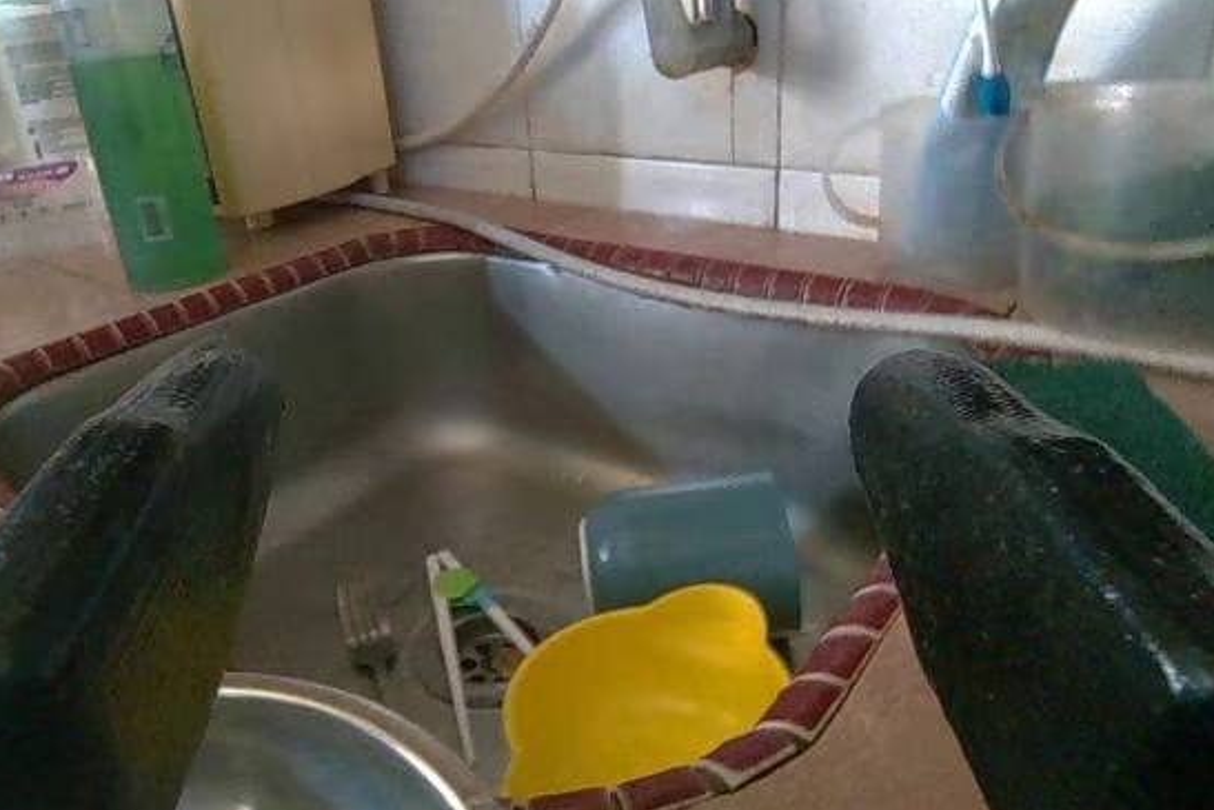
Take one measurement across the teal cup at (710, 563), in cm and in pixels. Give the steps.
Real size ≈ 9.8 cm
Edges: (583, 581), (797, 551)
Size in pixels = √((797 − 583)² + (581 − 551)²) = 216 px
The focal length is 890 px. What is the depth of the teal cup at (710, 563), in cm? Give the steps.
Depth = focal length × real size ÷ size in pixels = 890 × 9.8 ÷ 216 = 40.4 cm
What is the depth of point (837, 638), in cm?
22.4
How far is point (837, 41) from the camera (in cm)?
47.6
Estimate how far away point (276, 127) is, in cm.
61.2
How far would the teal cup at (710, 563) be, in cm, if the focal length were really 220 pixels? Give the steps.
Depth = focal length × real size ÷ size in pixels = 220 × 9.8 ÷ 216 = 10.0 cm
